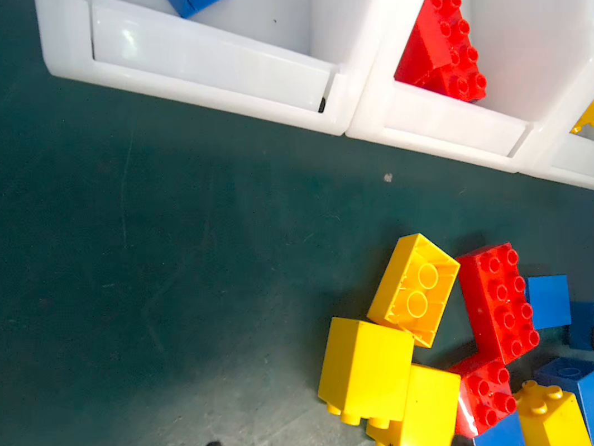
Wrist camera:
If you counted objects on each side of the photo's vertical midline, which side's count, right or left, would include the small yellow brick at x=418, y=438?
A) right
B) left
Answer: A) right
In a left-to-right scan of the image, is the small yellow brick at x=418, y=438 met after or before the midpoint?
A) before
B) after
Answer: B) after
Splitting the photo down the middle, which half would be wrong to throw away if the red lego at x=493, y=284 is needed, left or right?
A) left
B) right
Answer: B) right
